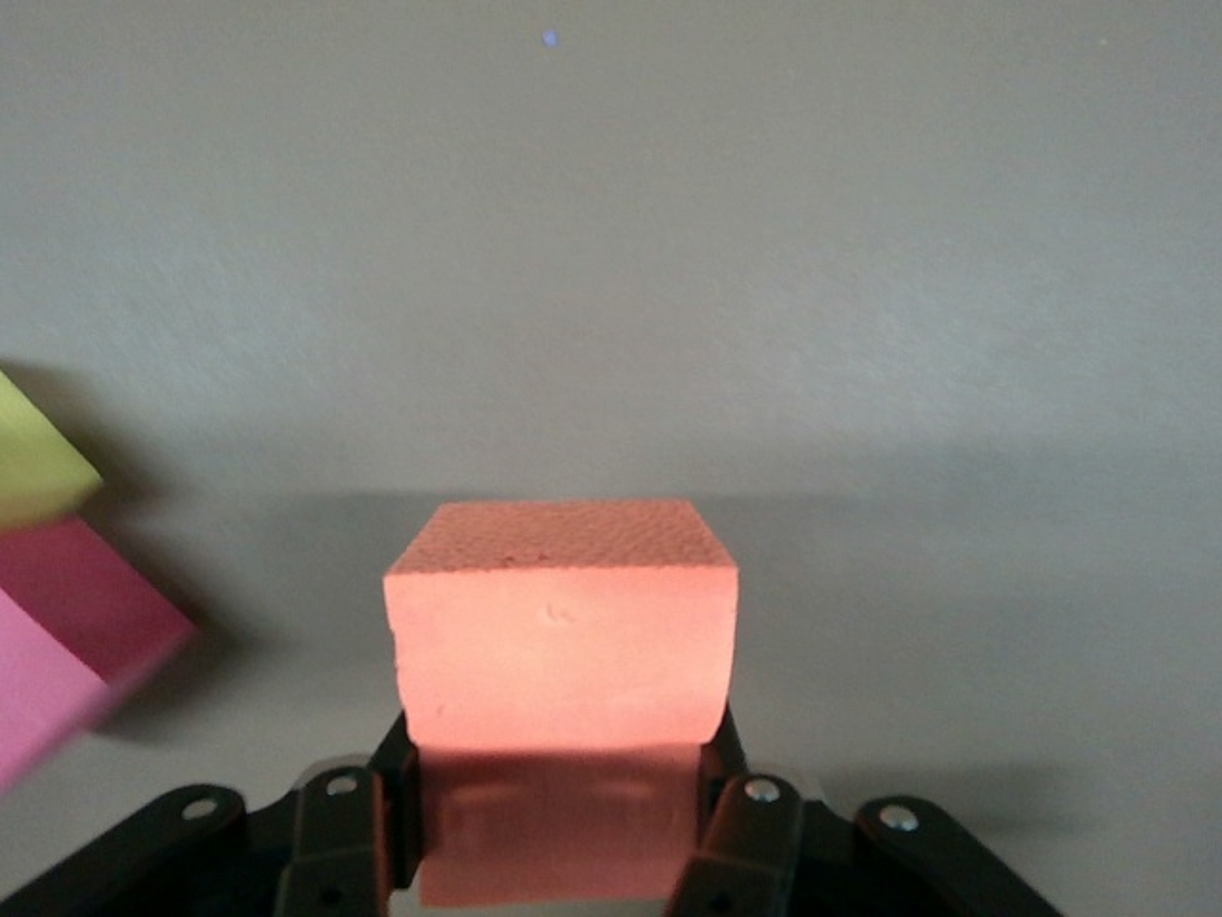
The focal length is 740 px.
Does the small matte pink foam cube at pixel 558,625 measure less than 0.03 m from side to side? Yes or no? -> No
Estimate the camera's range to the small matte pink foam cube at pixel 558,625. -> 0.121 m
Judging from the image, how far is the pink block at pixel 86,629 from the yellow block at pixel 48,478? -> 0.054 m
